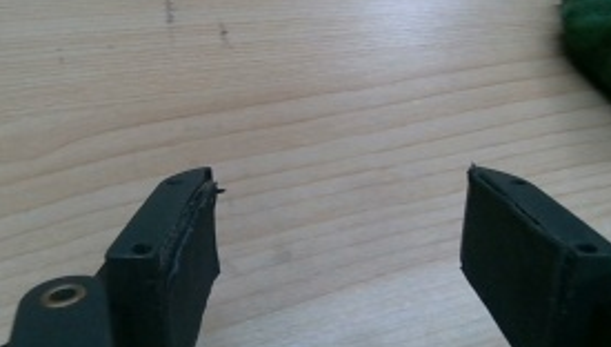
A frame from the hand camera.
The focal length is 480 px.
What depth would a depth sensor at the camera report for the spot at [538, 270]?
Its depth is about 3 in.

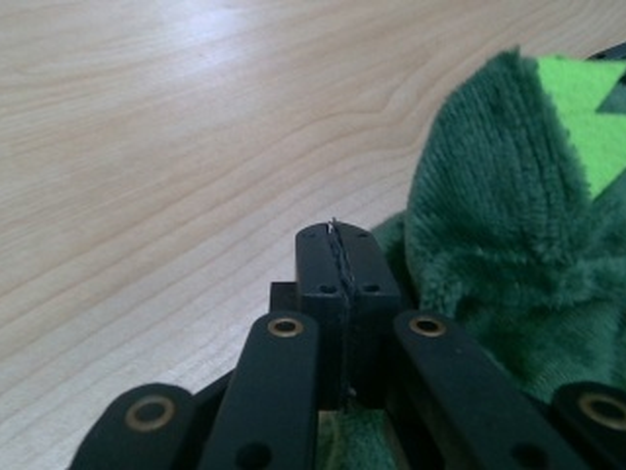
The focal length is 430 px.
What depth would a depth sensor at the camera report for the plush seen at [538, 265]?
Its depth is about 4 in.

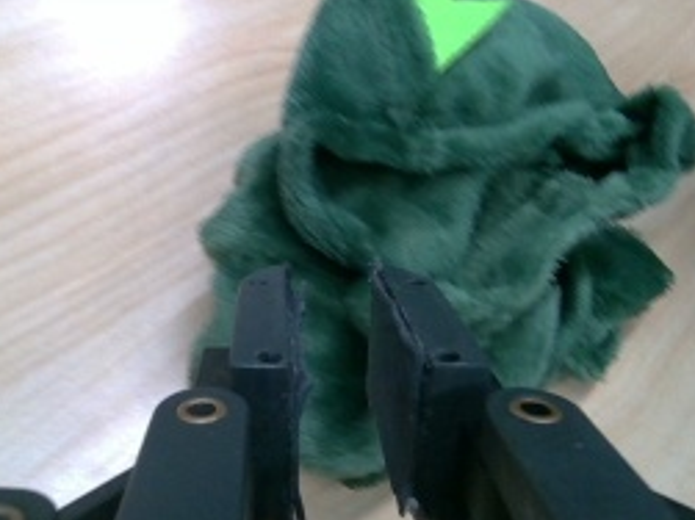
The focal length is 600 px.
What depth would a depth sensor at the camera report for the cloth seen at [469, 159]?
Its depth is about 6 in.

